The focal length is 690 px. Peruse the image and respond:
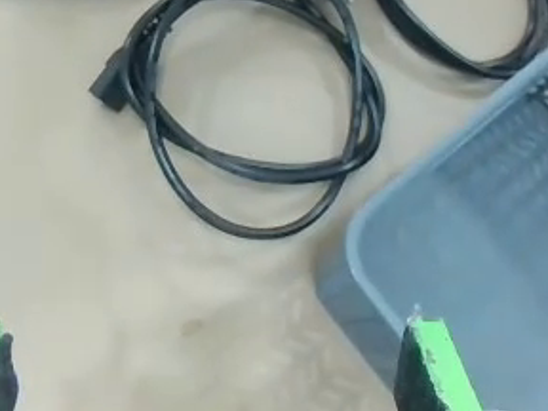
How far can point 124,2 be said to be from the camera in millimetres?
416

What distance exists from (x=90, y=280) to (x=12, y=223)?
5.6cm

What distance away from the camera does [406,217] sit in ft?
1.342

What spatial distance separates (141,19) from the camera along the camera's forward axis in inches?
15.02

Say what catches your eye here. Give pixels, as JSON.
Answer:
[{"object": "cables", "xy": [257, 101]}]

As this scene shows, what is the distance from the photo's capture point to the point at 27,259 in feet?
1.237

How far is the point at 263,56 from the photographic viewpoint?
421mm

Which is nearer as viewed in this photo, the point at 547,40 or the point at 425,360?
the point at 425,360

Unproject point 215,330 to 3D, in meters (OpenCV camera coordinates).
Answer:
(-0.032, 0.070, 0.385)

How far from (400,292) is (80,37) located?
0.808 ft

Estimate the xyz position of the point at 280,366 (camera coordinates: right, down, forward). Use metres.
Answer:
(0.004, 0.091, 0.386)

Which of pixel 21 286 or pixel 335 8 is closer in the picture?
pixel 21 286

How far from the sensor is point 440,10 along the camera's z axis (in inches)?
17.54

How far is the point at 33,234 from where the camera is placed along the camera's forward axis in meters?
0.380

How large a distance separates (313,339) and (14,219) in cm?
18.4

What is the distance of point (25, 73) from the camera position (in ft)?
1.307

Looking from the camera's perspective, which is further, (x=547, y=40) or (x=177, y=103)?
(x=547, y=40)

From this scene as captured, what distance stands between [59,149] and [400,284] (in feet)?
0.701
